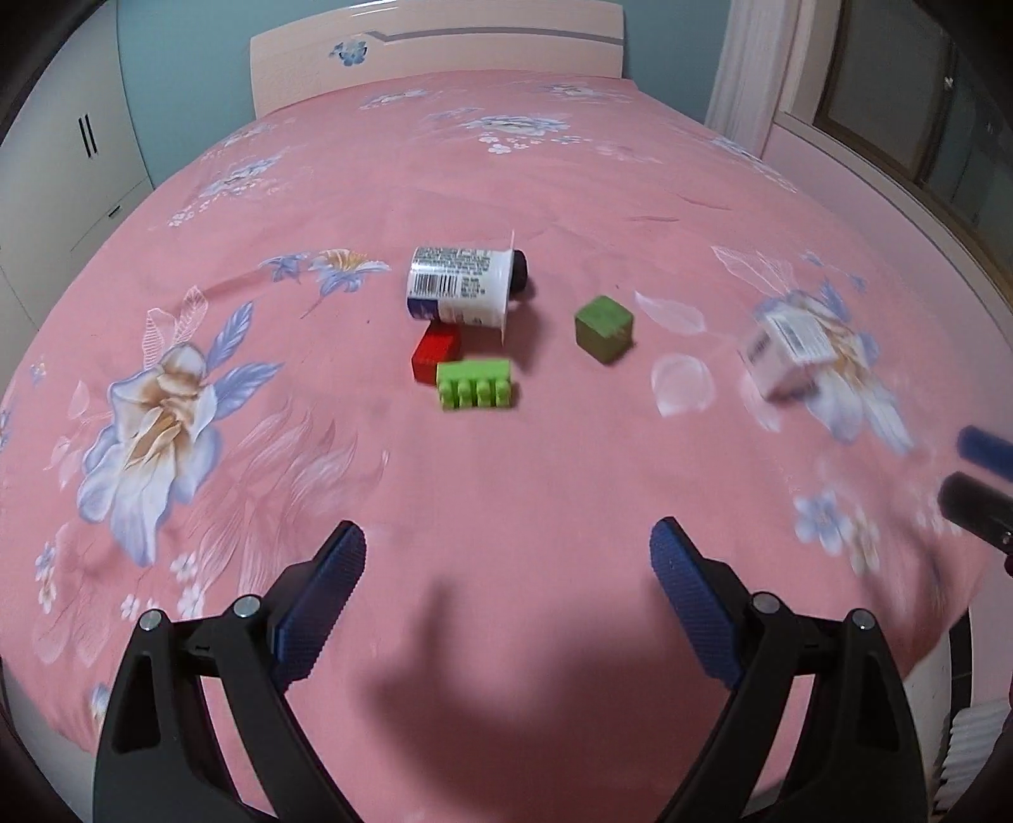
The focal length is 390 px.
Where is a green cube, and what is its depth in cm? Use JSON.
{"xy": [602, 328], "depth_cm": 23.7}
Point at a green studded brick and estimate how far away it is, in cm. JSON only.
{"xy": [475, 383], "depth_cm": 22.5}
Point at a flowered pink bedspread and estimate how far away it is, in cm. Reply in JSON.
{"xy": [506, 164], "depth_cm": 46.6}
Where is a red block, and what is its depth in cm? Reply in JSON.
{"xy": [434, 351], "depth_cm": 23.6}
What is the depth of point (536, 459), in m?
0.212
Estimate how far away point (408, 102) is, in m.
0.833
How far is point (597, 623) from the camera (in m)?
0.148
